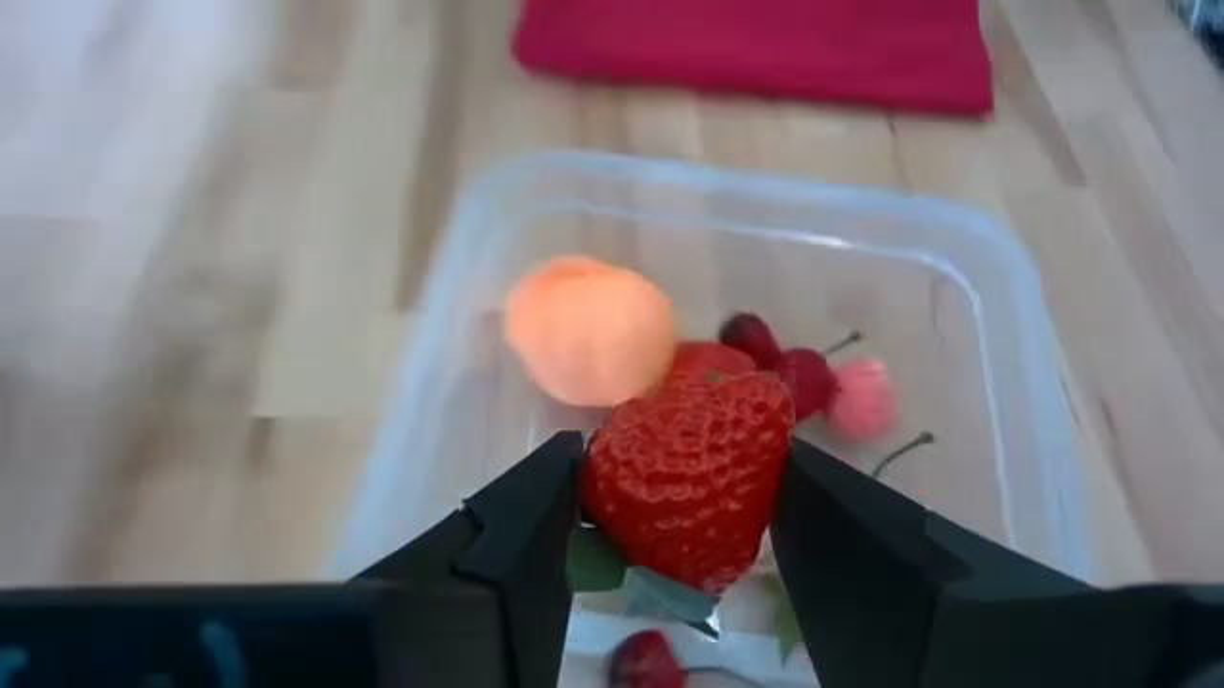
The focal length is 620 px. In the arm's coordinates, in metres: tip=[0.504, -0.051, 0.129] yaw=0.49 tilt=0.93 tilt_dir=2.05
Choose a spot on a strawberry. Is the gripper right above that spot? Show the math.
Strawberry: pixel (691, 474)
Going straight down, the gripper lands at: (674, 457)
Gap right in the image ~ 0.001 m
Gap up in the image ~ -0.009 m
Image right, in the arm's axes = (cos(yaw), sin(yaw)) = (cos(0.49), sin(0.49)) = (0.882, 0.471)
Image up, in the arm's axes = (-sin(yaw), cos(yaw)) = (-0.471, 0.882)
Move = gap right * image right + gap up * image up = 0.001 * (0.882, 0.471) + (-0.009) * (-0.471, 0.882) = (0.005, -0.007) m
New position = tip + move = (0.504, -0.051) + (0.005, -0.007) = (0.509, -0.058) m
Length of the move = sqrt(0.005**2 + (-0.007)**2) = 0.009 m
Lined up (within 0.02 m)? 0.009 < 0.02, so yes
